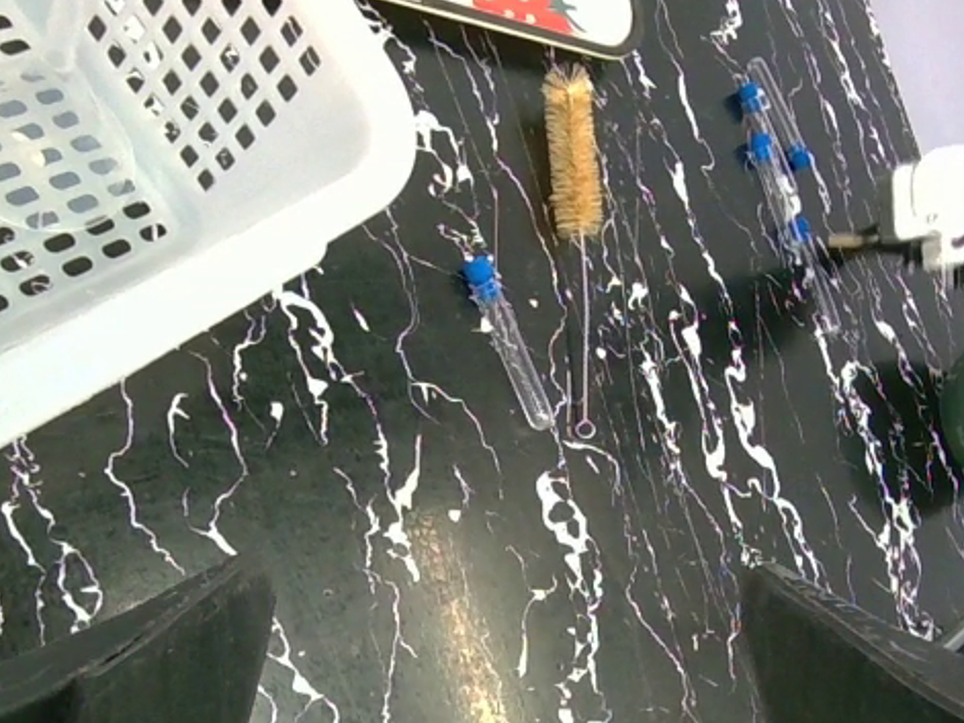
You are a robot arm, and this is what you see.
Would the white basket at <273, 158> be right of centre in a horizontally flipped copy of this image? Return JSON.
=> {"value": "yes"}
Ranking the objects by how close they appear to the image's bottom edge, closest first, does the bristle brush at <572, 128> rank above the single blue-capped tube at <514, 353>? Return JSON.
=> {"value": "no"}
